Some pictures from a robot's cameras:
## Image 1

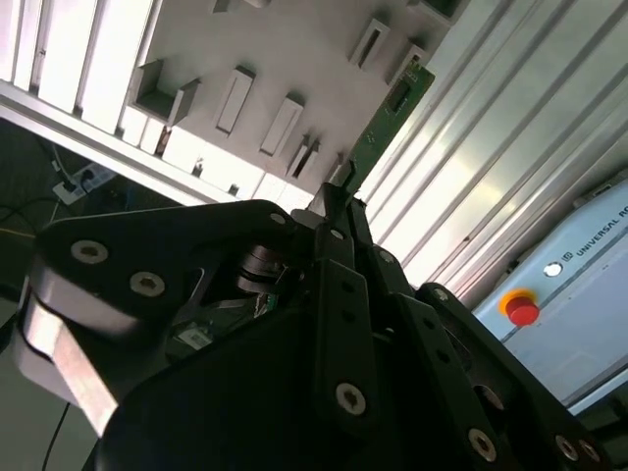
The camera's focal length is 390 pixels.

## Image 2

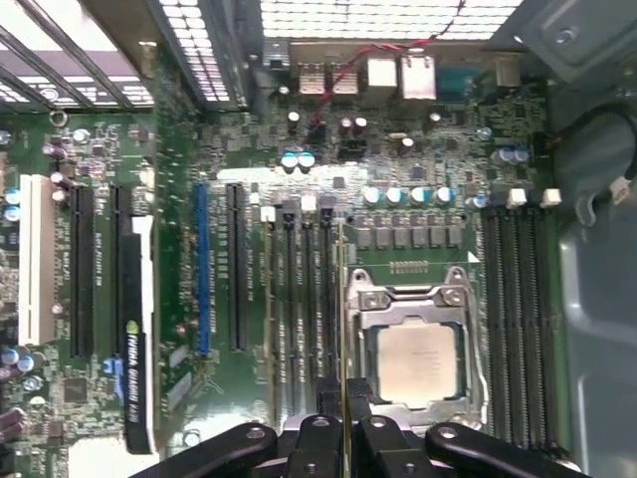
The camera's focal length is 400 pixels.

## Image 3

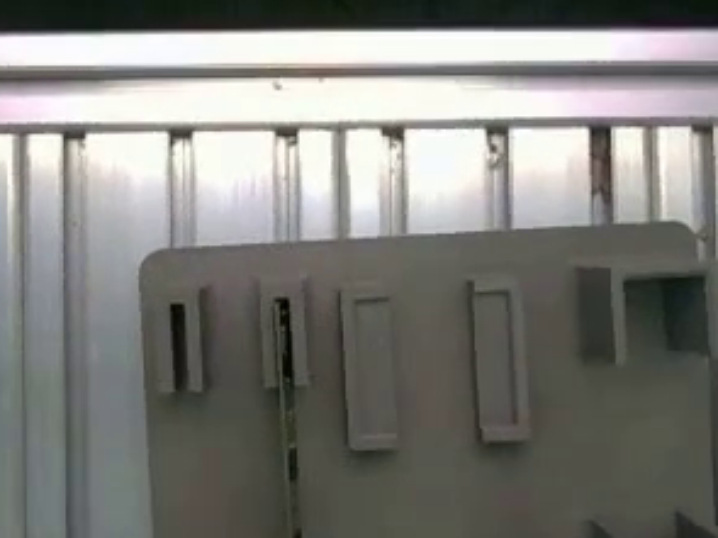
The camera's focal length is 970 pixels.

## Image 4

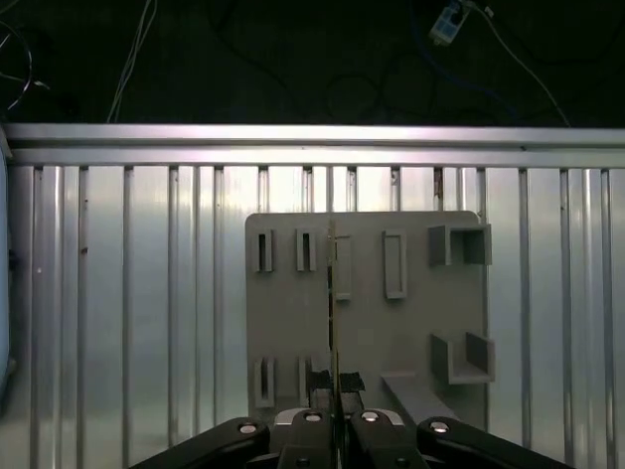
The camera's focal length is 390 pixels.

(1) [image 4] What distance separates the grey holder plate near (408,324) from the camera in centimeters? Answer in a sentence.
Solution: The distance from the camera to the grey holder plate near (408,324) comes out to 34.6 centimeters.
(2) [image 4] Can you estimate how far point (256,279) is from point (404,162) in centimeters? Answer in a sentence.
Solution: As the crow flies, point (404,162) to point (256,279) is 17.0 centimeters.
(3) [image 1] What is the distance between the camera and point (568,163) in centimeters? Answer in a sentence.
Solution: The camera depth at point (568,163) is 36.3 centimeters.
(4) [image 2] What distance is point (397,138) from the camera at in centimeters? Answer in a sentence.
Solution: From the lens, point (397,138) is about 22.6 centimeters away.
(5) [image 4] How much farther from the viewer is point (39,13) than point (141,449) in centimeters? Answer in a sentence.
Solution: The front-to-back separation from point (141,449) back to point (39,13) is 85.6 centimeters.
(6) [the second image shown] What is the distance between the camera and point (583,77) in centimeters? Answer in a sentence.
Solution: The camera is separated from point (583,77) by 18.1 centimeters.
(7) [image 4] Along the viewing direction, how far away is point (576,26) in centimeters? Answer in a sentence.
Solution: Seen from the camera, point (576,26) lies at a depth of 126.1 centimeters.
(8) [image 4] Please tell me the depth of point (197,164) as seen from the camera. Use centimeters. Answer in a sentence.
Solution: The camera is separated from point (197,164) by 35.3 centimeters.
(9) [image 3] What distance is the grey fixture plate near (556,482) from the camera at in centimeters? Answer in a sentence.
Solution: The grey fixture plate near (556,482) is at a depth of 36.0 centimeters.
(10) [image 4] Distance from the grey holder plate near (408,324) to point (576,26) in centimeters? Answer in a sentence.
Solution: As the crow flies, point (576,26) to the grey holder plate near (408,324) is 140.6 centimeters.
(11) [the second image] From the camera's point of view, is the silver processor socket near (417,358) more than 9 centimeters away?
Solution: Yep
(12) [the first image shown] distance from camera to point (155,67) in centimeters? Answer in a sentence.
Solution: Seen from the camera, point (155,67) lies at a depth of 31.7 centimeters.
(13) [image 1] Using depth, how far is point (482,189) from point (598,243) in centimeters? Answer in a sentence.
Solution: The real-world distance between point (482,189) and point (598,243) is approximately 11.7 centimeters.
